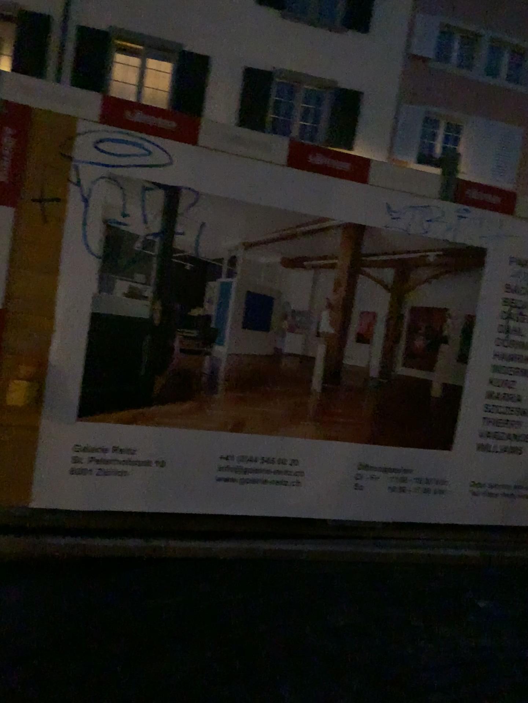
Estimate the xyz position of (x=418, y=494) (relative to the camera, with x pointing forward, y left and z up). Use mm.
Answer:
(3707, -986, -959)

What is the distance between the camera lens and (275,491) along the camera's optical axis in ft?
11.2

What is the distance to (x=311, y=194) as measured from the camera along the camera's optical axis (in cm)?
331

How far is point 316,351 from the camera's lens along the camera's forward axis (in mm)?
3396

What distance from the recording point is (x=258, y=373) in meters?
3.33

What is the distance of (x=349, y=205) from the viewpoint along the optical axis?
11.1ft

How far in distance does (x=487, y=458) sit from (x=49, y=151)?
3.20 m

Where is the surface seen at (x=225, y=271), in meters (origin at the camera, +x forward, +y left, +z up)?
(3.20, 0.21, 0.40)

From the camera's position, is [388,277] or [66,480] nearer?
[66,480]

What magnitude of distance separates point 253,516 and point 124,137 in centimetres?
224

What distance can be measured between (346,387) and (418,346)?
1.72 feet

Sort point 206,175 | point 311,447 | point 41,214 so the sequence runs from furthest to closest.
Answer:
point 311,447 → point 206,175 → point 41,214

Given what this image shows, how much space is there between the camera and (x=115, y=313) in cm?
306

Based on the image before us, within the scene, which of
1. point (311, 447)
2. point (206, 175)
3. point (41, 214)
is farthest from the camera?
point (311, 447)

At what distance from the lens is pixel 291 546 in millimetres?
3340

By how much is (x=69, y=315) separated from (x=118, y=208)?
610mm

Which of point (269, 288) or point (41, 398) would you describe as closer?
point (41, 398)

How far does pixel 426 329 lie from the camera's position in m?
3.58

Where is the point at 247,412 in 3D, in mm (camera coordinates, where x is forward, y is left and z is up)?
(3330, 89, -390)

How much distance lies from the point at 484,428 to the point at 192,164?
8.07 feet

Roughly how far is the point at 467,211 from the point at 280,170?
4.01 ft

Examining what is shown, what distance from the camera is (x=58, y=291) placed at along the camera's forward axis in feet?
9.75

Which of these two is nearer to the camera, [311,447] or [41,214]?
[41,214]
